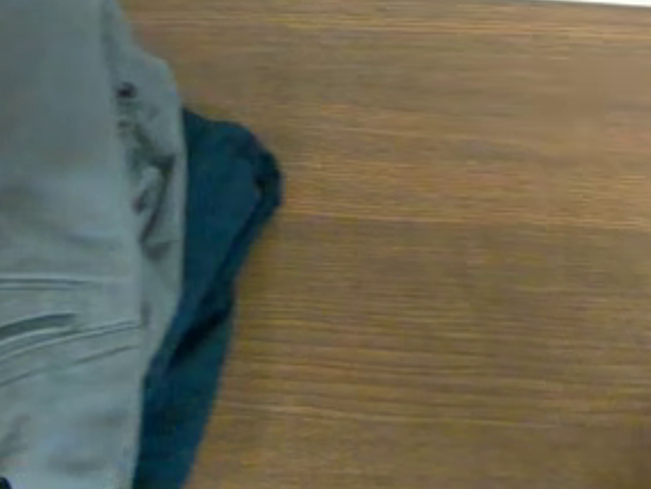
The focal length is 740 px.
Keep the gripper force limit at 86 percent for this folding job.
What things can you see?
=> I can see two pieces of clothing or cloth, one grey and one dark blue, on a wood-grained surface.
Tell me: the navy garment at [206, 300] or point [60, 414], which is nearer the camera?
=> point [60, 414]
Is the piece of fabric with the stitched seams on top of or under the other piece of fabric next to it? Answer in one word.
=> On
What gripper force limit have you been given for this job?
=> 86 percent
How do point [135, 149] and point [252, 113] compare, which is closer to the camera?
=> point [135, 149]
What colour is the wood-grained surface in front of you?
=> Brown
